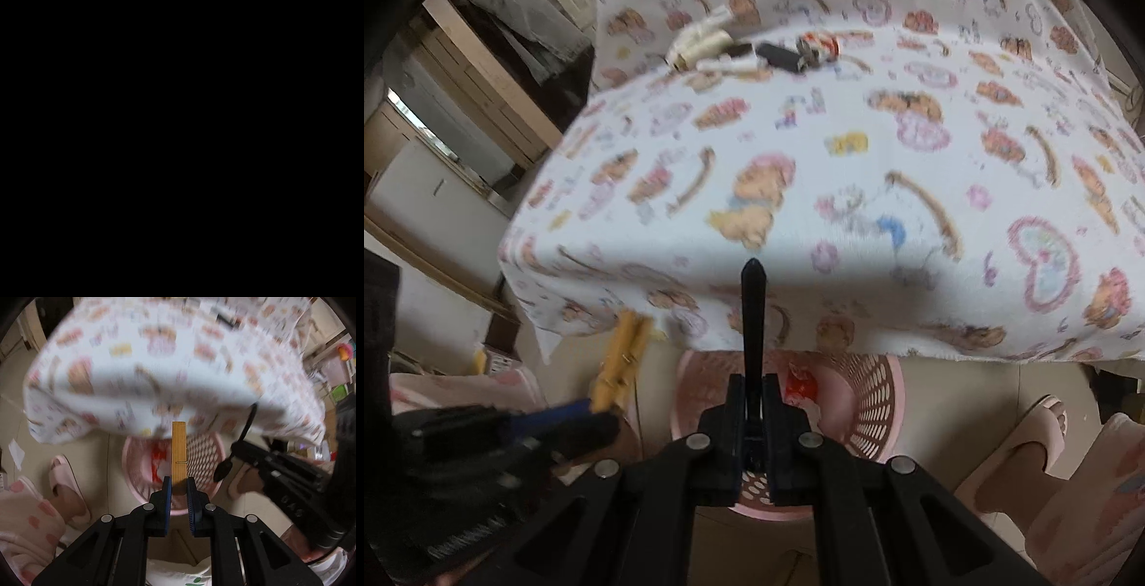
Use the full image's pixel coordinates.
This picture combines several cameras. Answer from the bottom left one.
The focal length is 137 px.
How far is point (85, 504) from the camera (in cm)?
38.0
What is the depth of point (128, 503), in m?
0.44
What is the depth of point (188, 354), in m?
0.10
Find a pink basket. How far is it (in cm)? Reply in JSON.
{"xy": [206, 450], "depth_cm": 38.0}
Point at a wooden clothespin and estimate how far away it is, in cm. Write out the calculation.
Location: (179, 457)
Opposite edges: (179, 495), (179, 421)
Size in the image = 495 − 421 = 74 px
Actual size ≈ 7.3 cm
Distance from the camera = focal length × actual size / size in the image = 137 × 7.3 / 74 = 13.5 cm
